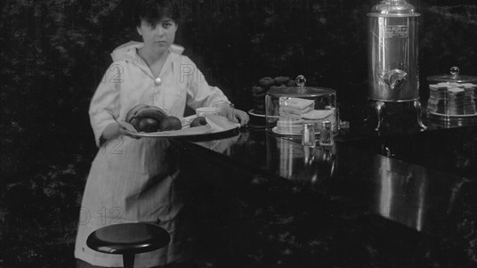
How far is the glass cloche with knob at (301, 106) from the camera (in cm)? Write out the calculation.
Endpoints: (264, 107), (337, 107)
True size ≈ 33.0 cm
Apparent size = 337 - 264 = 73 px
Focal length ≈ 700 px
Distance = focal length × true size / apparent size = 700 × 33.0 / 73 = 316.4 cm
